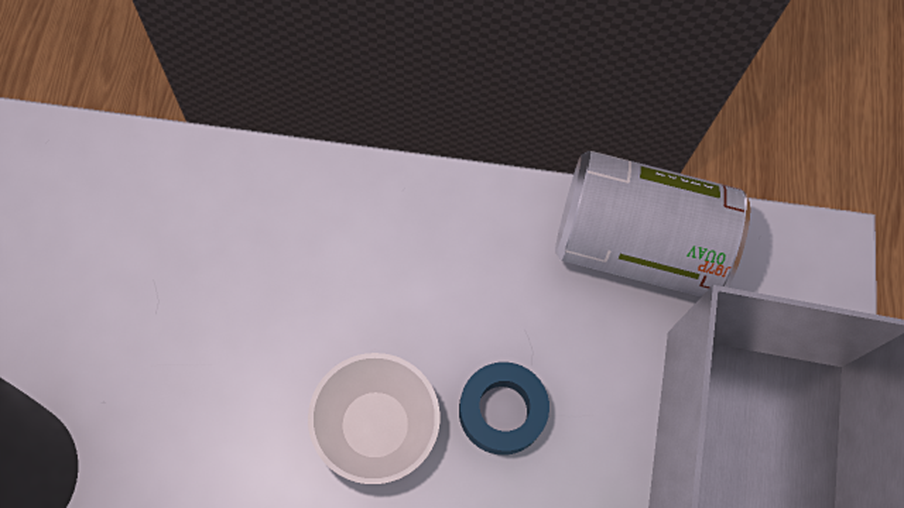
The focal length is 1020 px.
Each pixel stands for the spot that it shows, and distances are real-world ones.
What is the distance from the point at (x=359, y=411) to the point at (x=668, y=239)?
22.3 cm.

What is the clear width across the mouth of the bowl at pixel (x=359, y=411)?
7.4 cm.

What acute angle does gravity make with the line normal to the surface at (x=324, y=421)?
59 degrees.

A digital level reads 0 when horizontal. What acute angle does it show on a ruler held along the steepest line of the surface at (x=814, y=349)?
90 degrees.

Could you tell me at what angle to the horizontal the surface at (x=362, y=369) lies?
60 degrees.

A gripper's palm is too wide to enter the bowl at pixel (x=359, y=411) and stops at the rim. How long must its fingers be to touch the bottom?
2.7 cm.

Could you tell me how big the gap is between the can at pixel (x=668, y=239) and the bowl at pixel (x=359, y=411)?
11.7 cm.

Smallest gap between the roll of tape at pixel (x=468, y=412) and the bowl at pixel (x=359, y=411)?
1.8 cm.

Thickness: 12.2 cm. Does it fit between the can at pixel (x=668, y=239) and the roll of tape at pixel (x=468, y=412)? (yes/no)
No.

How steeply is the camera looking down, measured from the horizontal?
71 degrees.

